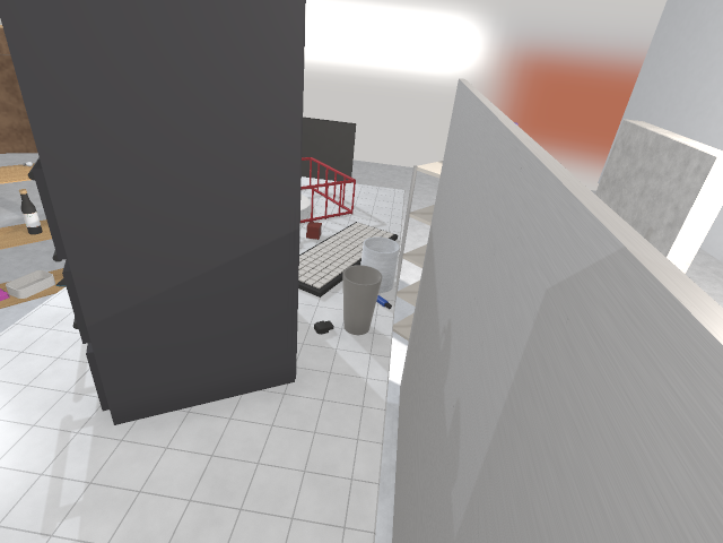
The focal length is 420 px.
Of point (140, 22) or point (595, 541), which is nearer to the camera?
point (595, 541)

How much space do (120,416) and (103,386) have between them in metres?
0.057

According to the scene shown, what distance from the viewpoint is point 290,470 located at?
1.687ft

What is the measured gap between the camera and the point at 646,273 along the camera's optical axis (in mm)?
233

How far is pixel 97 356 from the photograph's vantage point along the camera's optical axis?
1.607 feet

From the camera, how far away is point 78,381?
60.2 centimetres

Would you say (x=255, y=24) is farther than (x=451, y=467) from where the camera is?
No

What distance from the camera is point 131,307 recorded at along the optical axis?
477 mm

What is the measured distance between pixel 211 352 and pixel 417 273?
2.419 m

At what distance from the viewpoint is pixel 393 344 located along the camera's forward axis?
2208mm

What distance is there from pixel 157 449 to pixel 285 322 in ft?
0.711

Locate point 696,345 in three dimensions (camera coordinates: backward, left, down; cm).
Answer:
(-18.9, -15.0, 3.3)

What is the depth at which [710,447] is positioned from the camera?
17.4cm

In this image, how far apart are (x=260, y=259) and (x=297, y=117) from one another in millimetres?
172

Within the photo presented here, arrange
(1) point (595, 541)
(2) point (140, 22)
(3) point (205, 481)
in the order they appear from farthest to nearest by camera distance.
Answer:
(3) point (205, 481) > (2) point (140, 22) > (1) point (595, 541)

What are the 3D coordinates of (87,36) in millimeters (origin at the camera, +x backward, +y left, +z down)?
(-349, 226, -193)

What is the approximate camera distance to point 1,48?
2.017 ft

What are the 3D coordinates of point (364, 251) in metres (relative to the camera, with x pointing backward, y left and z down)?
(-0.861, -0.006, -0.040)

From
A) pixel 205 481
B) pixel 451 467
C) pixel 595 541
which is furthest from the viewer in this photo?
pixel 451 467

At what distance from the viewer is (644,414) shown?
8.57 inches

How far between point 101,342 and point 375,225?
2.659 feet

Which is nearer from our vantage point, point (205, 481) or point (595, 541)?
point (595, 541)

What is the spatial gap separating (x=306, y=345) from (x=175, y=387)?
0.730 feet
